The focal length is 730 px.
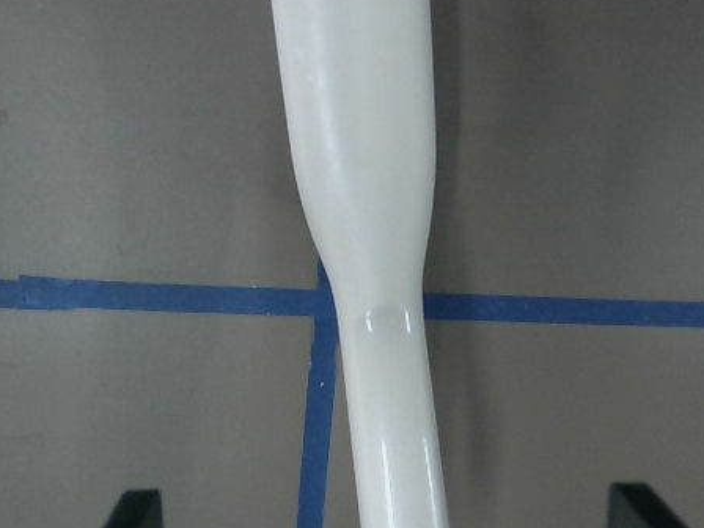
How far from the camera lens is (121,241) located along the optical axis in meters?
0.232

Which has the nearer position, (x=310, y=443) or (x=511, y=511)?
(x=310, y=443)

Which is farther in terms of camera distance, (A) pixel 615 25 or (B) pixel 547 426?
(B) pixel 547 426

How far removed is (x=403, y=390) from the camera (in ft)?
0.637

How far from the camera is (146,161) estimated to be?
0.741 ft

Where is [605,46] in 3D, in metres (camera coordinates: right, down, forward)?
(0.083, -0.071, 0.236)

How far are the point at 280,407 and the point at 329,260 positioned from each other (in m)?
0.087

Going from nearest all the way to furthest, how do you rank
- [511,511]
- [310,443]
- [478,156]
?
1. [478,156]
2. [310,443]
3. [511,511]

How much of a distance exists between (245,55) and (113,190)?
0.059 meters

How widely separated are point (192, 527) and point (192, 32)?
0.173 metres

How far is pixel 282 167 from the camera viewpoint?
0.233 metres

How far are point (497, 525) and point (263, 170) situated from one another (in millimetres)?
164

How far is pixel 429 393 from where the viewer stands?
0.651ft

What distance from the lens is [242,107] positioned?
0.739ft

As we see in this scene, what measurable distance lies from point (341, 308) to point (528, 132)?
96mm

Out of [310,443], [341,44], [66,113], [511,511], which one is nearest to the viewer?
[341,44]

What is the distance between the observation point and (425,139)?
18.3 cm

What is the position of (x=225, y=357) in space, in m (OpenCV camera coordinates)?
(-0.043, 0.032, 0.249)

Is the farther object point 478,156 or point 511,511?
point 511,511

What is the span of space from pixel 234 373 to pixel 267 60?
0.106 m

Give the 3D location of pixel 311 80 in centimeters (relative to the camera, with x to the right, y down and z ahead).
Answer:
(-1.0, -4.4, 17.1)

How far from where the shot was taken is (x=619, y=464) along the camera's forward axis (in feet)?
0.932

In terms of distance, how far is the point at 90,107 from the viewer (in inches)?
8.61
